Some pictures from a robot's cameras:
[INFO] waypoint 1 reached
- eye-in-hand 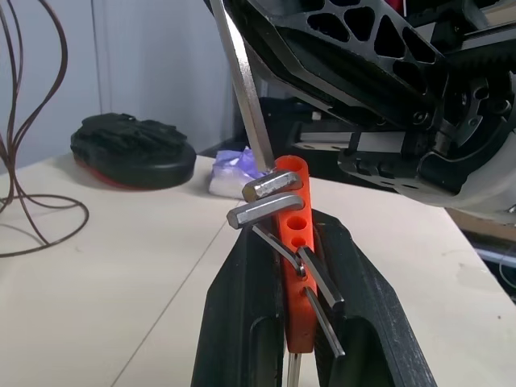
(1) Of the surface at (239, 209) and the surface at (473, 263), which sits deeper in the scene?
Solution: the surface at (473, 263)
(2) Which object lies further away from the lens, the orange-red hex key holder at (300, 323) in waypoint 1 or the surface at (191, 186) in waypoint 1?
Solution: the surface at (191, 186) in waypoint 1
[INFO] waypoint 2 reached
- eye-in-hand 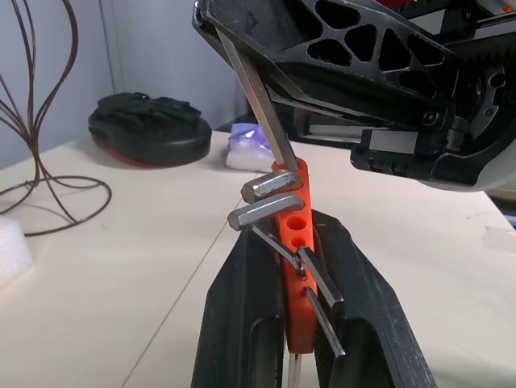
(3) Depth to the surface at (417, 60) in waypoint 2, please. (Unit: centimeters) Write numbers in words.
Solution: eight centimetres
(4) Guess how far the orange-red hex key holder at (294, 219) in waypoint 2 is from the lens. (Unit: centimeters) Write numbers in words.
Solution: eight centimetres
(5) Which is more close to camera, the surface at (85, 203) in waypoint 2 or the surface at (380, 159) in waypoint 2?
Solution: the surface at (380, 159) in waypoint 2
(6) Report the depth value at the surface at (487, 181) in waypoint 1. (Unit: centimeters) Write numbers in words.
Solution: ten centimetres
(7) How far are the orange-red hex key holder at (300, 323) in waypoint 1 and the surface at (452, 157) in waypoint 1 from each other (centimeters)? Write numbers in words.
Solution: eight centimetres
